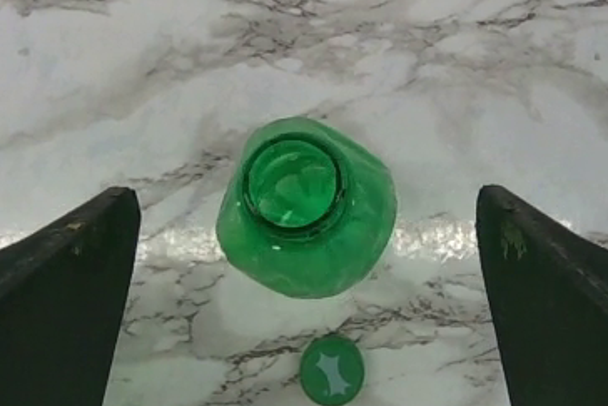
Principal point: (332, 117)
**Report the vector from the camera to the green bottle as three numbers in cm, with axes x right, y down, z forward.**
[-0.5, 2.3, 16.7]

